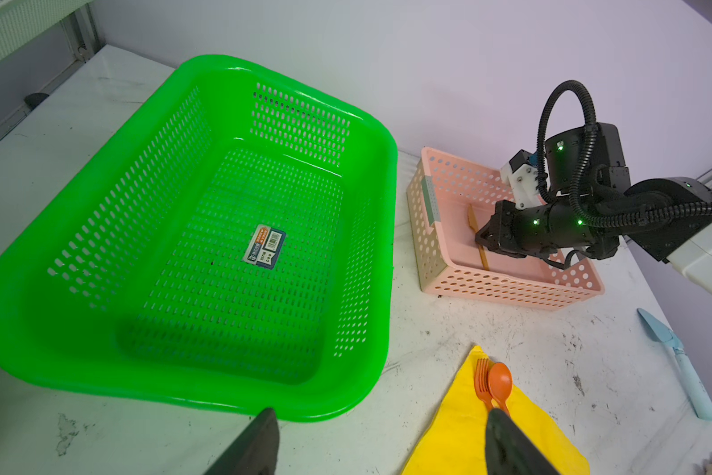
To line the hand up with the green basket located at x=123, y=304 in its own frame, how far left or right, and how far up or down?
Left by 23.8 centimeters and down by 7.5 centimeters

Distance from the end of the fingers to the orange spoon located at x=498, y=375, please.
~34.0 centimeters

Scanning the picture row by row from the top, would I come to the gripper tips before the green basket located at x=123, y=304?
No

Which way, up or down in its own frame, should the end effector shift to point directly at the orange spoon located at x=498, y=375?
Down

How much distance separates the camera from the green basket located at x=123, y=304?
~27.7 centimeters

